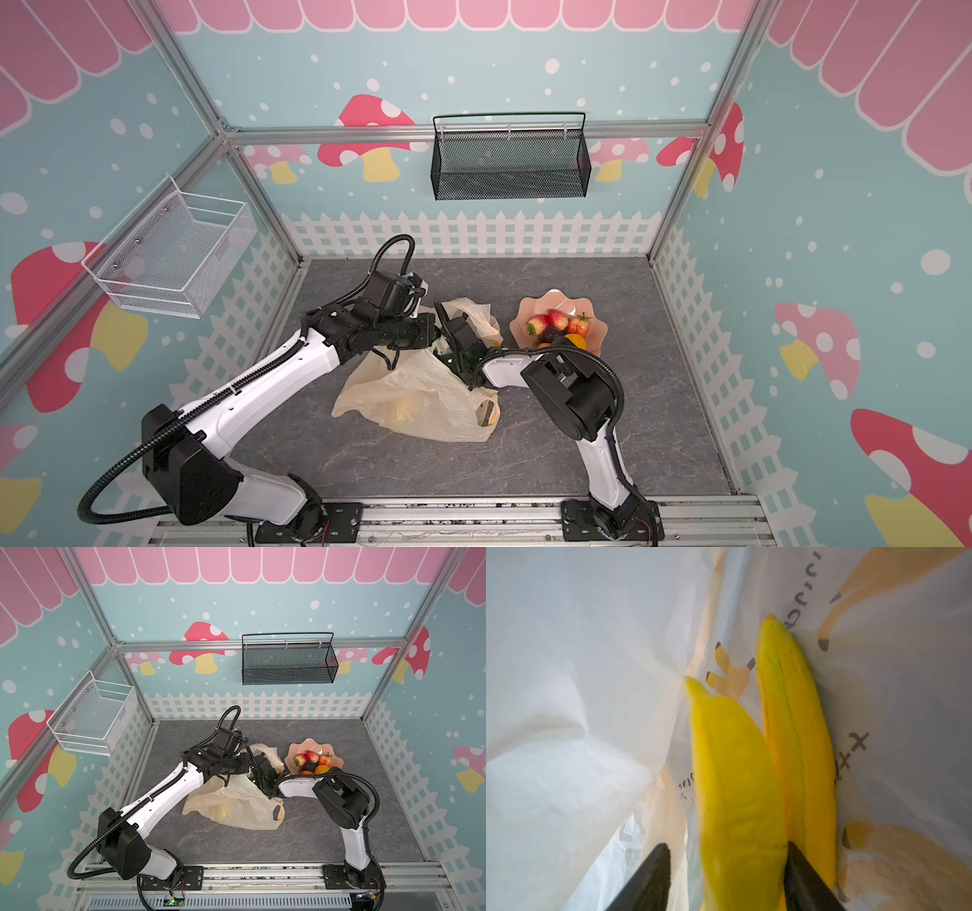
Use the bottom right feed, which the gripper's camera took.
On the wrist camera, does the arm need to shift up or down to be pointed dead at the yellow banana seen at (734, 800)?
up
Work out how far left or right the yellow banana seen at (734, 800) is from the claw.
0.2 centimeters to the right
